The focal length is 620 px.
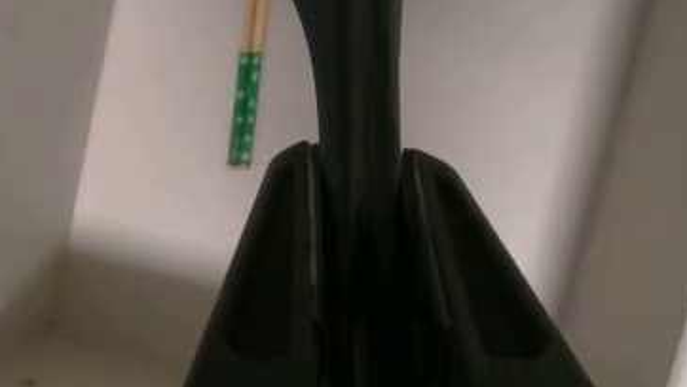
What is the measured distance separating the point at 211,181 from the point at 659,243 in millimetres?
259

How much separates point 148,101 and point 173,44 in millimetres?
40

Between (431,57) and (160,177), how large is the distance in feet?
0.63

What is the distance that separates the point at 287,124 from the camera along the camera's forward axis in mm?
396

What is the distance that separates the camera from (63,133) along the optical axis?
0.36 metres

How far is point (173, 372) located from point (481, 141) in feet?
0.82

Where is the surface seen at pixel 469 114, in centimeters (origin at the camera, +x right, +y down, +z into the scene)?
(8.0, -5.1, 40.4)

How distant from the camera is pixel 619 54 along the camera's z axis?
40.3cm

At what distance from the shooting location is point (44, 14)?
311 mm

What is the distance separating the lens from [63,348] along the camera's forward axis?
0.39m

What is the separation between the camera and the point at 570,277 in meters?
0.40

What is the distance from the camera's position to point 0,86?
0.29m

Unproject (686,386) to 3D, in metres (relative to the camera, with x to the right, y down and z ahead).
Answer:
(0.146, 0.082, 0.273)

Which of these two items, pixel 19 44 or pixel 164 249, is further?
pixel 164 249

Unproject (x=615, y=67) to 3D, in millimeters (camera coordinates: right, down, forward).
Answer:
(173, -81, 404)

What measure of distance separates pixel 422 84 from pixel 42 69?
0.740 feet

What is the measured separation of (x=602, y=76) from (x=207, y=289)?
0.954 feet

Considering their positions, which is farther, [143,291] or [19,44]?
[143,291]

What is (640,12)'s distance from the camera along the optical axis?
0.40 metres

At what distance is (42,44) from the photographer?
1.036 feet
